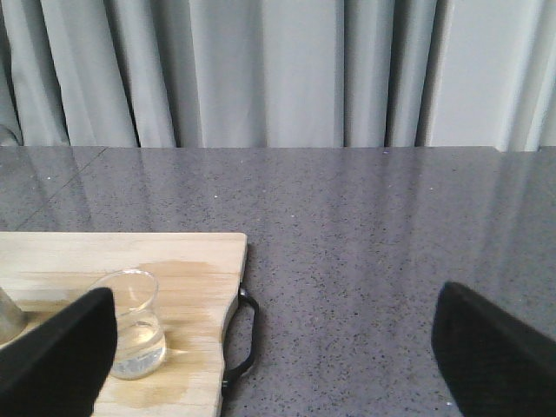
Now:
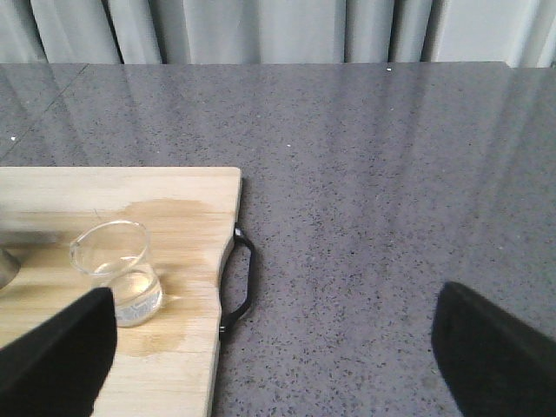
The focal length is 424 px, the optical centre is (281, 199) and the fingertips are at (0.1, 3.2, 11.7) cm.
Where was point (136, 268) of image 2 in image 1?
[142, 321]
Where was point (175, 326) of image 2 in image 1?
[177, 379]
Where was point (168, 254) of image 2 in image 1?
[174, 311]
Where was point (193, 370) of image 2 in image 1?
out of view
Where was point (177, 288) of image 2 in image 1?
[181, 343]
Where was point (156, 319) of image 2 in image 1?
[159, 372]
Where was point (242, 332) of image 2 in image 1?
[245, 389]
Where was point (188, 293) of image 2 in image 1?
[191, 347]
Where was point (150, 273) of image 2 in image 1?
[156, 325]
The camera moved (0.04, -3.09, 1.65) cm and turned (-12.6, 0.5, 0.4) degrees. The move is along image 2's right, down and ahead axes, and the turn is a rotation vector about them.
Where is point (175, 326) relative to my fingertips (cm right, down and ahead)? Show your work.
In image 1: (177, 379)
Lens distortion: small
Corrected for the turn = (177, 379) rotated by (12.6, -0.5, -0.4) degrees = (181, 278)
Disparity in y = 278 - 326 = -48 px
Pixels from centre = 278 - 199 = 79 px
Depth = (focal length * move down - pixels from centre * move ahead) / disparity = (424 * (-3.09) - 79 * 1.65) / (-48) = (-1310.16 - 130.35) / (-48) = -1440.51 / (-48) = 30.0 cm
Right of the camera = (x - centre x) * depth / focal length = (175 - 281) * 30.0 / 424 = -7.5 cm
Down from the camera = (y - centre y) * depth / focal length = (326 - 199) * 30.0 / 424 = 9.0 cm
From the fingertips = (right, down, depth) - fingertips = (-7.5, 9.0, 30.0) - (0.1, 3.2, 11.7) = (-7.6, 5.8, 18.3) cm
Between the fingers? no
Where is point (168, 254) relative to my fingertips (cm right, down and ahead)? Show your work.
In image 1: (174, 311)
Lens distortion: small
Corrected for the turn = (174, 311) rotated by (12.6, -0.5, -0.4) degrees = (174, 216)
Disparity in y = 216 - 254 = -38 px
Pixels from centre = 216 - 199 = 17 px
Depth = (focal length * move down - pixels from centre * move ahead) / disparity = (424 * (-3.09) - 17 * 1.65) / (-38) = (-1310.16 - 28.05) / (-38) = -1338.21 / (-38) = 35.2 cm
Right of the camera = (x - centre x) * depth / focal length = (168 - 281) * 35.2 / 424 = -9.4 cm
Down from the camera = (y - centre y) * depth / focal length = (254 - 199) * 35.2 / 424 = 4.6 cm
From the fingertips = (right, down, depth) - fingertips = (-9.4, 4.6, 35.2) - (0.1, 3.2, 11.7) = (-9.5, 1.4, 23.5) cm
Between the fingers? no
